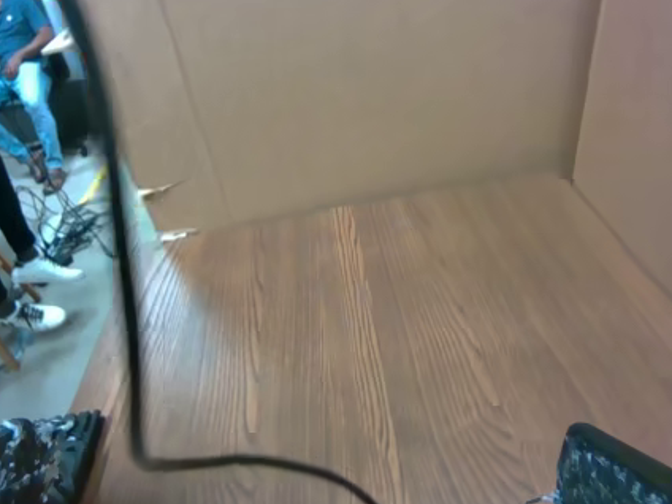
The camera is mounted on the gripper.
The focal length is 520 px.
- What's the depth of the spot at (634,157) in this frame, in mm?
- 714 mm
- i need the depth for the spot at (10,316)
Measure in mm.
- 2061 mm
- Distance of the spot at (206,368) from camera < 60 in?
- yes
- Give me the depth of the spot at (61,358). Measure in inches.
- 78.2 in
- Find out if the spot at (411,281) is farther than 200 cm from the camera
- no
